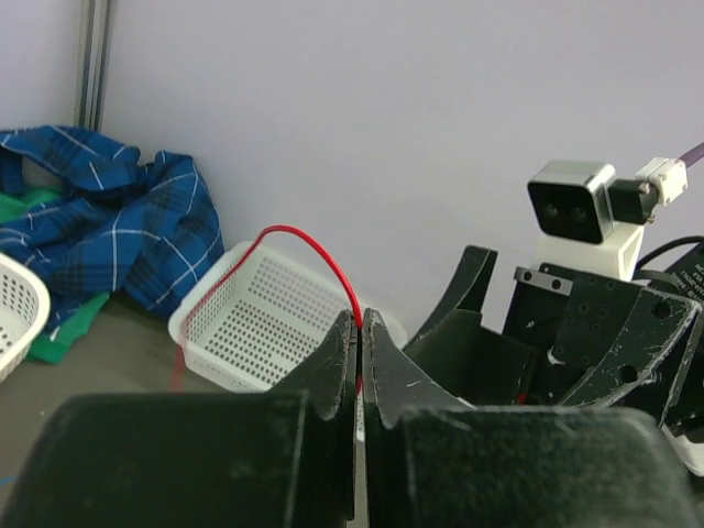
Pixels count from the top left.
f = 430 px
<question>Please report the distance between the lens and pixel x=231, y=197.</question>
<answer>About 74.6 cm from the camera.</answer>
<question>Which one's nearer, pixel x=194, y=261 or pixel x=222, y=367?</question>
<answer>It's pixel x=222, y=367.</answer>
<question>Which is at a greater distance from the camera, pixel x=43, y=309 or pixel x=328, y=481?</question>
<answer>Pixel x=43, y=309 lies farther out.</answer>
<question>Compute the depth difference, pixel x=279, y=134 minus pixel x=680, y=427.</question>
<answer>38.0 cm more distance.</answer>
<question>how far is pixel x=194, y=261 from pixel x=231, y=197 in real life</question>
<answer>I'd say 13.5 cm.</answer>
